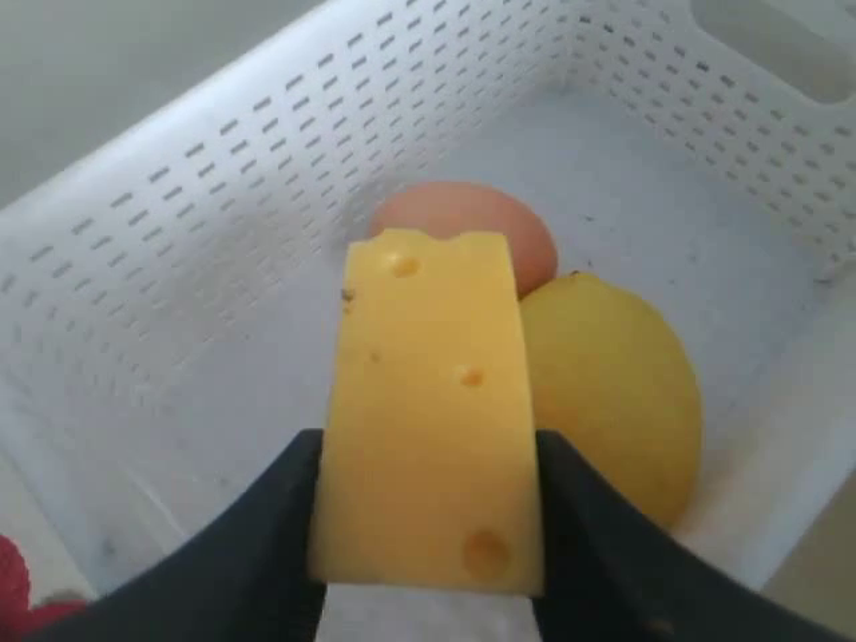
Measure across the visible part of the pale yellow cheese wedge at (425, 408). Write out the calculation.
Actual size ~ 3.2 cm
Edge pixels: (331, 403), (531, 415)
Size in the image = sqrt((531 - 331)**2 + (415 - 403)**2) = 200 px
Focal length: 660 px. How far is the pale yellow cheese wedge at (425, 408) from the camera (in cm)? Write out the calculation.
Distance = focal length * actual size / size in the image = 660 * 3.2 / 200 = 10.6 cm
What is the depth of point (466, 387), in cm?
10.7
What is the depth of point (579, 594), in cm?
8.4
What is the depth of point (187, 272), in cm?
18.2
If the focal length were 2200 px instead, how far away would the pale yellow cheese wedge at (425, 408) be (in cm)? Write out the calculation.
Distance = focal length * actual size / size in the image = 2200 * 3.2 / 200 = 35.2 cm
